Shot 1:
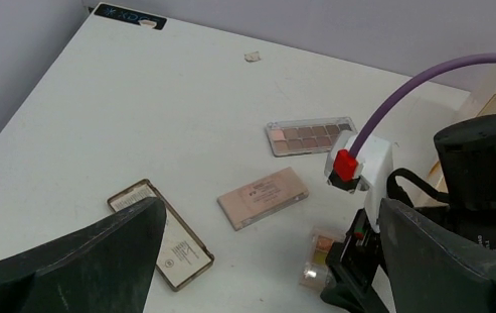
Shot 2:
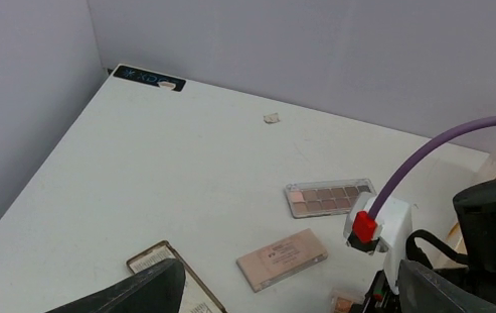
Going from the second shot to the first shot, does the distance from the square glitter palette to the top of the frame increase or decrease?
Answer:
Decrease.
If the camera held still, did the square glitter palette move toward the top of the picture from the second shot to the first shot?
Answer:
Yes.
